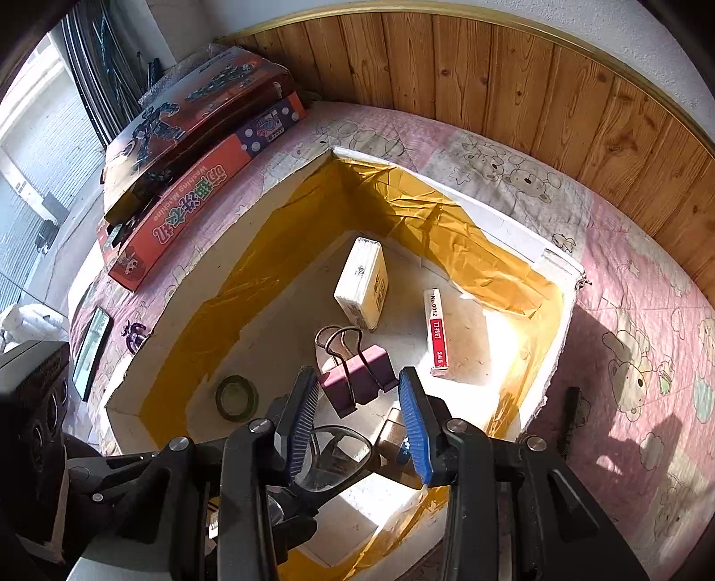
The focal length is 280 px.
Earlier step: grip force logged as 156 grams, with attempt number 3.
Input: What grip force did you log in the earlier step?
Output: The grip force I logged was 156 grams.
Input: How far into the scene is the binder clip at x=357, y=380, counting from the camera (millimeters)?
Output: Roughly 117 millimetres.
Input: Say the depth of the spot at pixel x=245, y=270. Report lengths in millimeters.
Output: About 220 millimetres.
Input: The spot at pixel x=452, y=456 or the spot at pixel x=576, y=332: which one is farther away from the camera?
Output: My answer is the spot at pixel x=576, y=332.
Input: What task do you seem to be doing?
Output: I seem to be moving a purple binder clip into or out of an open box.
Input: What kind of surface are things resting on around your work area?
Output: A pink quilted cover with cartoon animals
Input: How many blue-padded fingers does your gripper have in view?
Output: Two fingers
